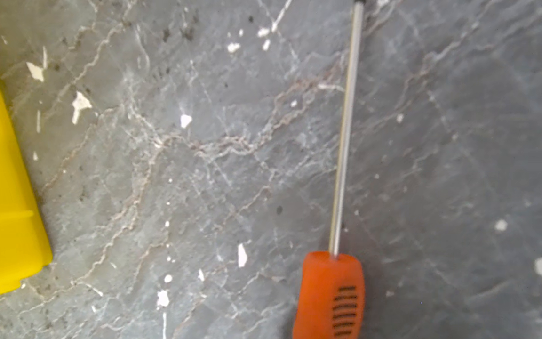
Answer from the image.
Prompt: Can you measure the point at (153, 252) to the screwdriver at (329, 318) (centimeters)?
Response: 7.0 centimeters

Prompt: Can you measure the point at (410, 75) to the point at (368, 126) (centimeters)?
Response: 1.6 centimeters

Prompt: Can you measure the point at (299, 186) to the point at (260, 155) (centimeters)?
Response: 1.5 centimeters

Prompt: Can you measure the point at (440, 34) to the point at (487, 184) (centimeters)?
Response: 3.7 centimeters

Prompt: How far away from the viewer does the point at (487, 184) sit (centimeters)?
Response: Close to 7.3 centimeters.

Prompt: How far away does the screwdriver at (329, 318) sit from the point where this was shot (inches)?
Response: Its depth is about 3.0 inches.

